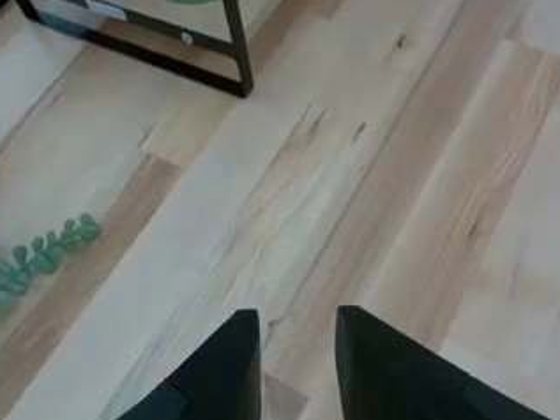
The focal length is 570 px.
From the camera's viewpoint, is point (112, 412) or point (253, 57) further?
point (253, 57)

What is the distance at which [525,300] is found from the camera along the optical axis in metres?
0.29

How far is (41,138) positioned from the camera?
0.38 metres

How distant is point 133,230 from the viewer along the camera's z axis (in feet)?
1.10

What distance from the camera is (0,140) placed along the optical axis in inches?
14.92

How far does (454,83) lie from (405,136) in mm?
52

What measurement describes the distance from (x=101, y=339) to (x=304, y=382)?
0.11 m

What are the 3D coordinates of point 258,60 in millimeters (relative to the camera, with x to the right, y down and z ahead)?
(-15, -101, 394)

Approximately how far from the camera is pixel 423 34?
1.286ft

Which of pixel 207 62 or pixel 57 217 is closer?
pixel 57 217

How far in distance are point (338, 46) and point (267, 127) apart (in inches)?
3.17

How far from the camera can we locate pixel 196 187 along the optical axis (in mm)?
346

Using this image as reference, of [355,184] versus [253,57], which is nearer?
[355,184]

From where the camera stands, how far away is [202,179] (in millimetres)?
349

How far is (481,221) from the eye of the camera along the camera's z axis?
1.045ft

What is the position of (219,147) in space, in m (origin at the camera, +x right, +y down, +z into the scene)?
(-0.038, -0.039, 0.359)

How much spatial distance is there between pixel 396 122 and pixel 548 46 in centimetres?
11.2

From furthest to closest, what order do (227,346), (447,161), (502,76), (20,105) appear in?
(20,105) > (502,76) > (447,161) > (227,346)

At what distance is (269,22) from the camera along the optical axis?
411mm

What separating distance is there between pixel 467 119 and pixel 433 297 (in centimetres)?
11.9

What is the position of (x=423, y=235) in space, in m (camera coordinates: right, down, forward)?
(0.077, 0.014, 0.318)

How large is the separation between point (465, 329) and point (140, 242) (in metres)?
0.18

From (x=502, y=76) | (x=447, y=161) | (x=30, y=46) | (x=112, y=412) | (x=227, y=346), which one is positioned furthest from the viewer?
(x=30, y=46)
